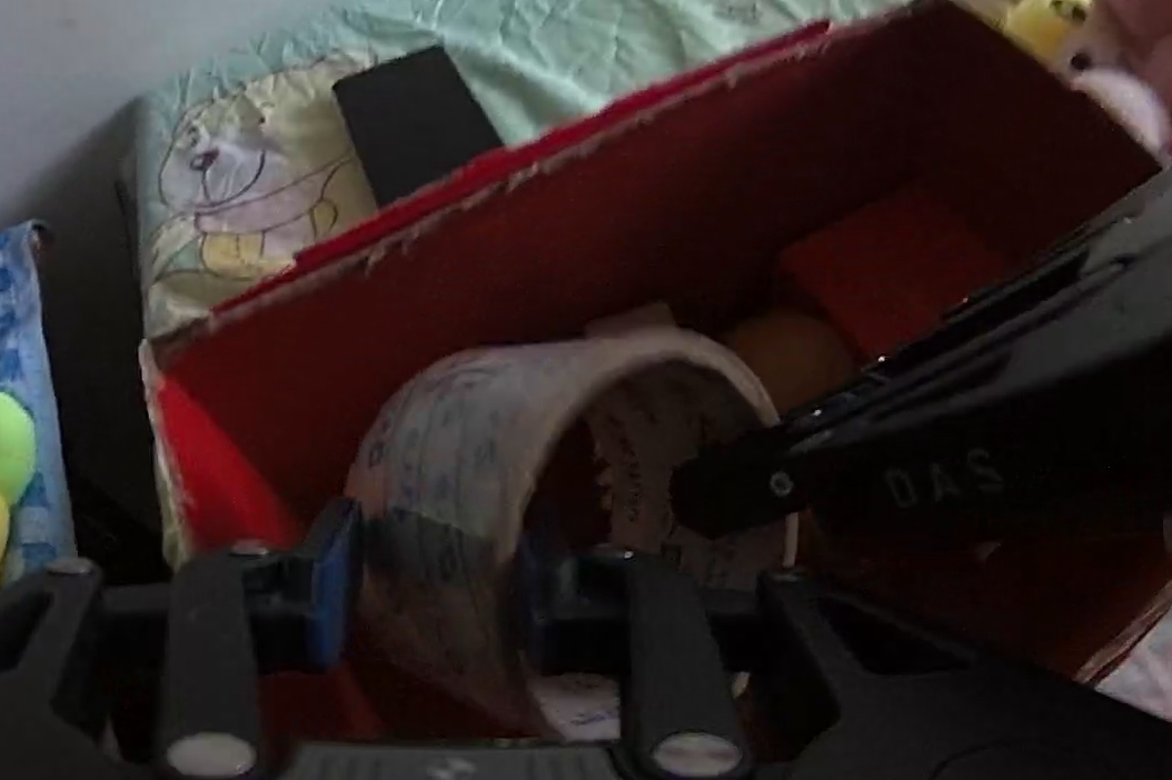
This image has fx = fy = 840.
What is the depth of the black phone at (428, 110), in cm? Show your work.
Real size ~ 7.1 cm
Edges: (354, 146), (469, 91)
Size in the image = sqrt((469 - 354)**2 + (146 - 91)**2) = 127 px
Distance from the camera = focal length * real size / size in the image = 840 * 7.1 / 127 = 47.0 cm
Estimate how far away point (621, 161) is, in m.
0.24
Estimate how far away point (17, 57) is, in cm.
51.3
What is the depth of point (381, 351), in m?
0.26
